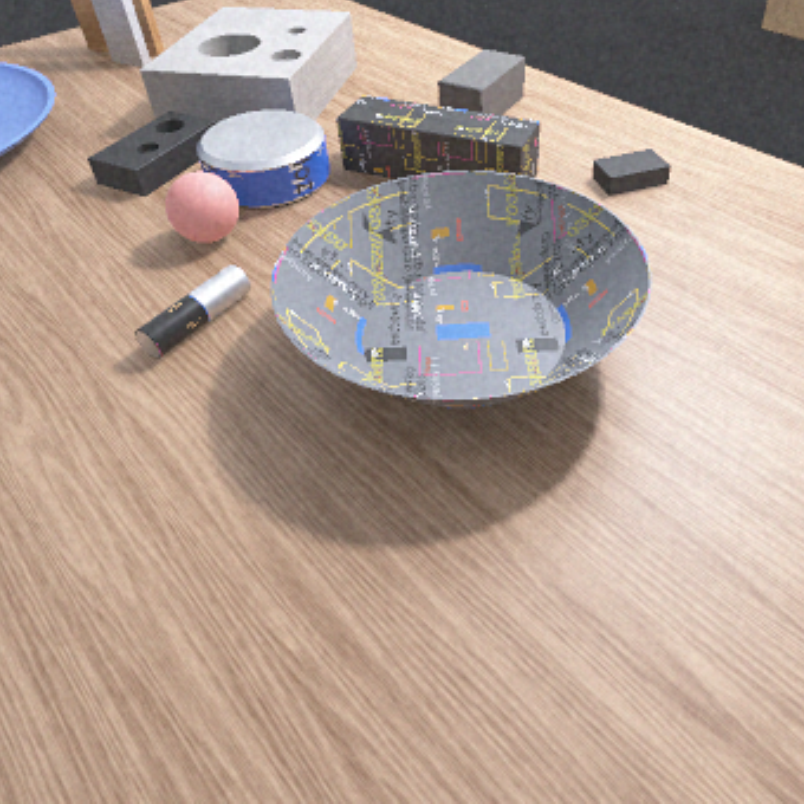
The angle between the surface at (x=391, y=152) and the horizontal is 90 degrees.
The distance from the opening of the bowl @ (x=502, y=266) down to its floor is 4.4 cm.
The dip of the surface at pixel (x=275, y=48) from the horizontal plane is 5 degrees.
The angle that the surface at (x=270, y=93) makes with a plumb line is 0 degrees.
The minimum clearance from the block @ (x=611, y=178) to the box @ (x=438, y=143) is 3.8 cm.
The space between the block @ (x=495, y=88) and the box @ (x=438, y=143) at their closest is 4.6 cm.
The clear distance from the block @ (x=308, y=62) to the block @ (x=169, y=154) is 0.7 cm.
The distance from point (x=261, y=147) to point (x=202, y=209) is 7.2 cm.
